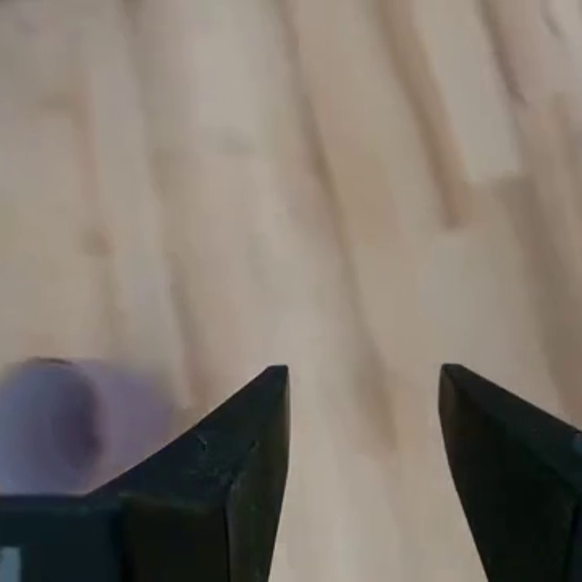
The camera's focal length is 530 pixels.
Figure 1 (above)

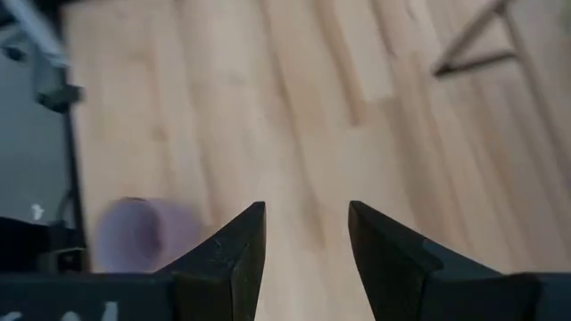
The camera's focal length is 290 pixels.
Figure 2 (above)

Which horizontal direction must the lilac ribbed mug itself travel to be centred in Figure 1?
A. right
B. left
A
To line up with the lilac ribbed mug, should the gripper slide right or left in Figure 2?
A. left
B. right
A
